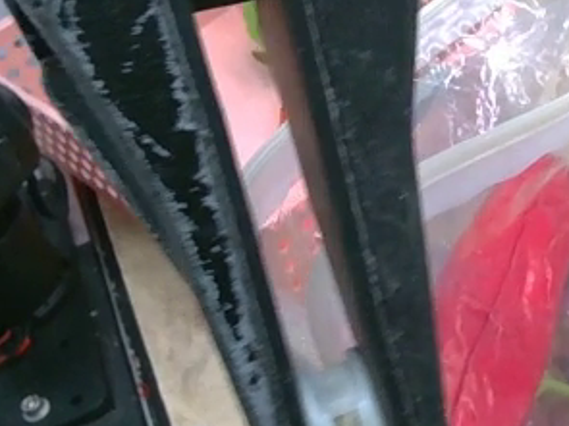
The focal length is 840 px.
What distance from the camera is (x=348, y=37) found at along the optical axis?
8.3cm

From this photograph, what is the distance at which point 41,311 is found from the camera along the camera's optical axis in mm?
472

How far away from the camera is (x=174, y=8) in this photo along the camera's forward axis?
0.266 ft

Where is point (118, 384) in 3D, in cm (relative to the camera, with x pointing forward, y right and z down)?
(44.0, -8.3, 8.8)

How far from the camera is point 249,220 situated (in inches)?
3.49

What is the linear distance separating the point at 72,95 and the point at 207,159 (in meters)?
0.014

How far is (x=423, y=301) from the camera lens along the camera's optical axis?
0.092 meters

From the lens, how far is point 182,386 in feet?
1.420

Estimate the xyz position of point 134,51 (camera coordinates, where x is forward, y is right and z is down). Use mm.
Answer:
(81, -14, -15)

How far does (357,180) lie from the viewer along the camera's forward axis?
0.087m

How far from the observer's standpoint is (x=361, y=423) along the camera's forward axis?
98 mm

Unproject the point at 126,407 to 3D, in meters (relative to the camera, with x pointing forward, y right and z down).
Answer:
(0.429, -0.077, 0.097)

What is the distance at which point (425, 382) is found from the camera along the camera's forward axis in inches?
3.74
